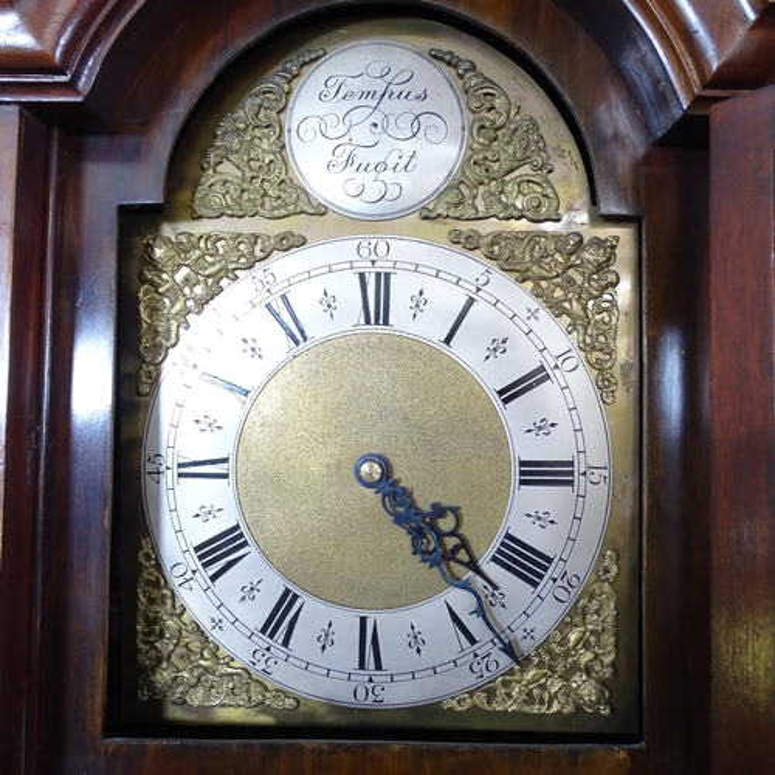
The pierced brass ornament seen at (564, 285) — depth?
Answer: 74.5 centimetres
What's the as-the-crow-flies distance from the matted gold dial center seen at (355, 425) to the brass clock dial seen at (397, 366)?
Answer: 4.0 centimetres
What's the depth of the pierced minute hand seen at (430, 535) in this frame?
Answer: 72.6 centimetres
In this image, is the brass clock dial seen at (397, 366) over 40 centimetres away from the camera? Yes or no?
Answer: yes
